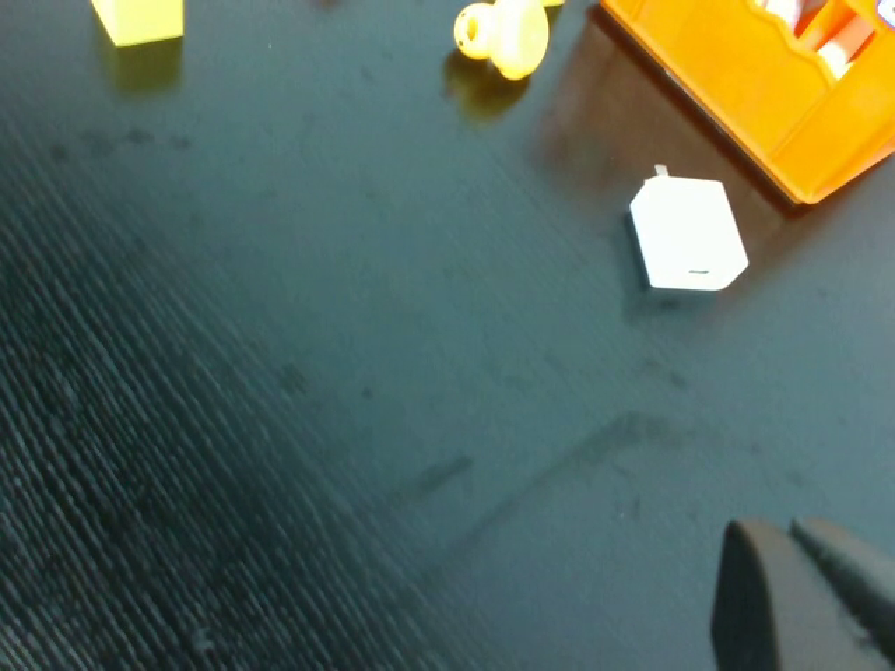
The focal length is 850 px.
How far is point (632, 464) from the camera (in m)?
0.39
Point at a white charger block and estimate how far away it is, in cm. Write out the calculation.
Location: (690, 236)
Opposite edges: (635, 243), (733, 214)
Size in the image = √((733 − 635)² + (243 − 214)²) = 102 px
True size ≈ 5.2 cm
Distance from the camera = focal length × true size ÷ size in the image = 850 × 5.2 ÷ 102 = 43.3 cm
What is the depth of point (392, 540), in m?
0.34
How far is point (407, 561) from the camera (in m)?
0.34
